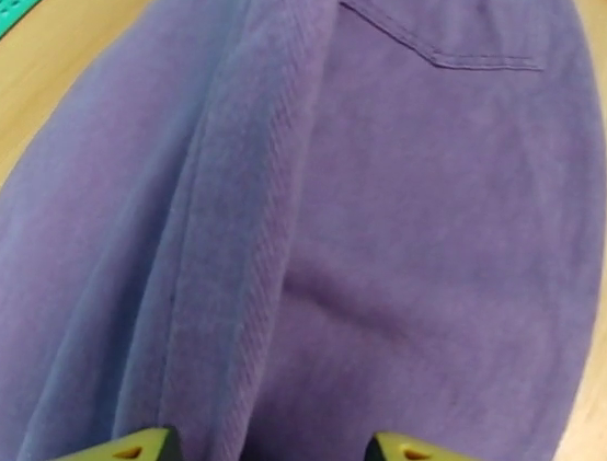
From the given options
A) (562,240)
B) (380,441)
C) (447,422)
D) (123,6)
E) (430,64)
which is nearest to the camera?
(380,441)

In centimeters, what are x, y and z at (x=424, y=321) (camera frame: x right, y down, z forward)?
(4.2, 3.1, 15.4)

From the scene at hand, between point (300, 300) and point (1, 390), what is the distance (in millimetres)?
131

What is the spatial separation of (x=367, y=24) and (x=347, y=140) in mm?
74

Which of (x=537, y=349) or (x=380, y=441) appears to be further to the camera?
(x=537, y=349)

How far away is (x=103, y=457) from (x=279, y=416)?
0.080 m

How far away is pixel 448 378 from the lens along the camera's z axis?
0.147 metres

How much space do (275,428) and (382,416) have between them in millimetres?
36

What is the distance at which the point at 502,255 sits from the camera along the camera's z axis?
163 millimetres

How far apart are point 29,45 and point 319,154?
228 millimetres

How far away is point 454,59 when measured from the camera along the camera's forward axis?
20.2 centimetres

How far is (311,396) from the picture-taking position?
0.148 metres

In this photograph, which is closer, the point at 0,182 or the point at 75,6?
the point at 0,182

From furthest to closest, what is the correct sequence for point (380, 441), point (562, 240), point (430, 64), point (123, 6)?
point (123, 6) > point (430, 64) > point (562, 240) > point (380, 441)

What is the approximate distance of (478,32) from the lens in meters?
0.210

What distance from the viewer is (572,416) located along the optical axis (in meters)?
0.138

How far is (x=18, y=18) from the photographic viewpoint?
0.860 feet

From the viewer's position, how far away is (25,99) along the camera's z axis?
23.1 centimetres

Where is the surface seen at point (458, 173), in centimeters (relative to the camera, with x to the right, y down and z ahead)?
(6.3, -2.3, 17.8)

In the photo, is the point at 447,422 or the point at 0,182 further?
the point at 0,182

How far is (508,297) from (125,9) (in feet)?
0.886

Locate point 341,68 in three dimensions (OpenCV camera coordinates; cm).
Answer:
(1.8, -7.5, 20.5)

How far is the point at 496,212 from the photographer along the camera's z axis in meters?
0.171
